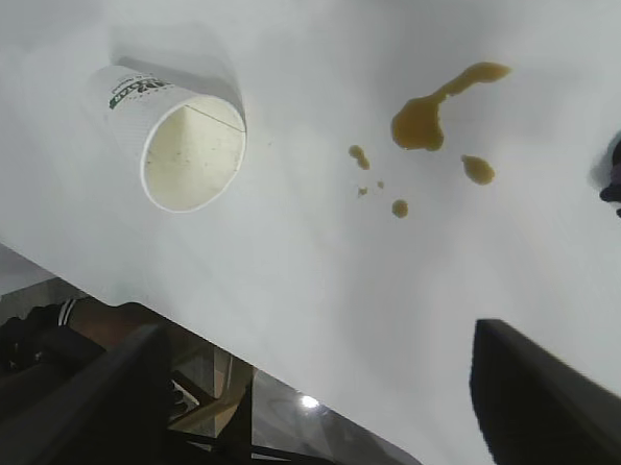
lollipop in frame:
no
the cup observed depth:
16.9 inches
